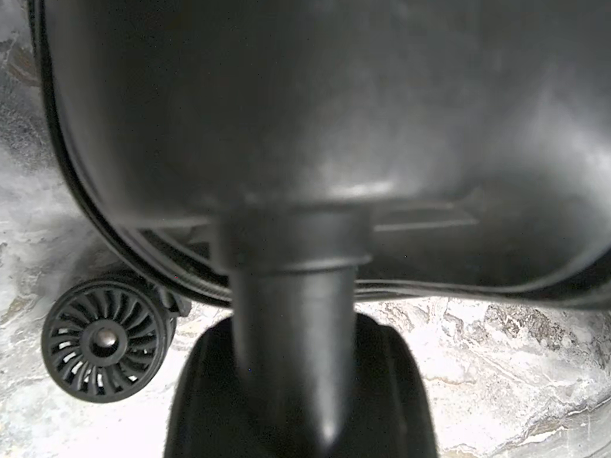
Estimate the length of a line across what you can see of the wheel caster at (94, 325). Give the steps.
True span ≈ 5.4 cm
Edge pixels: (63, 294), (150, 380)
Span in pixels = √((150 − 63)² + (380 − 294)²) = 122 px
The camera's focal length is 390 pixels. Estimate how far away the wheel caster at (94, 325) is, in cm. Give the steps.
Distance from the camera = focal length × true span / span in pixels = 390 × 5.4 / 122 = 17.3 cm
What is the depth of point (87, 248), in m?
0.210
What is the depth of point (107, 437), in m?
0.213
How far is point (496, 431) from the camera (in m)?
0.357
